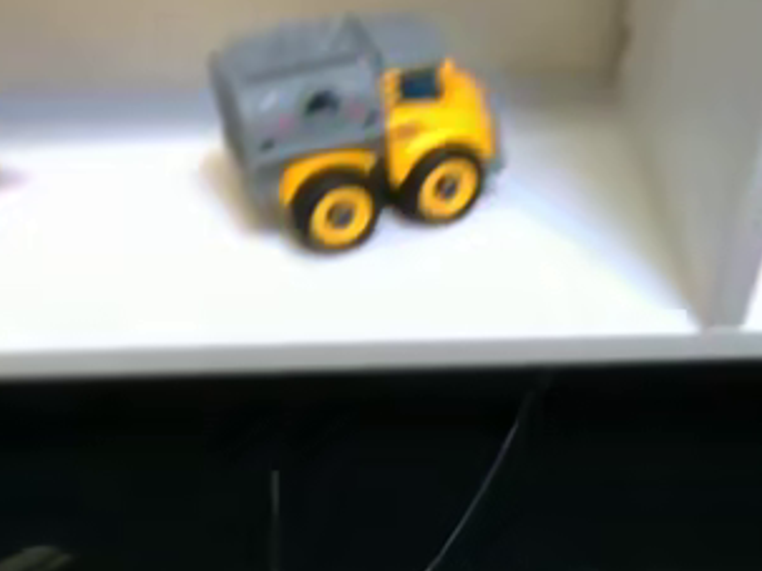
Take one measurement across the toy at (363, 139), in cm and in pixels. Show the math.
True size ≈ 6.6 cm
Endpoints: (332, 21), (381, 206)
Apparent size = √((381 - 332)² + (206 - 21)²) = 191 px
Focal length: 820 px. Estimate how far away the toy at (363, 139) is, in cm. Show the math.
Distance from the camera = focal length · true size / apparent size = 820 · 6.6 / 191 = 28.3 cm
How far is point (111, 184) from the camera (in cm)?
34.5
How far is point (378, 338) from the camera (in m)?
0.273
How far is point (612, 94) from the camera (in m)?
0.395
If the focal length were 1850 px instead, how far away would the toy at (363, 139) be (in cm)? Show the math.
Distance from the camera = focal length · true size / apparent size = 1850 · 6.6 / 191 = 63.9 cm
